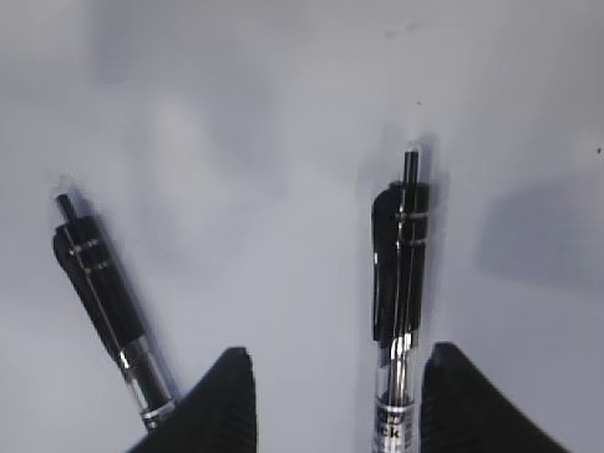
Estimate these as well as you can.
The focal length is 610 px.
Operator: In this image, is the pen located at [84, 255] less than 30 cm from the tips of the fingers?
Robot: Yes
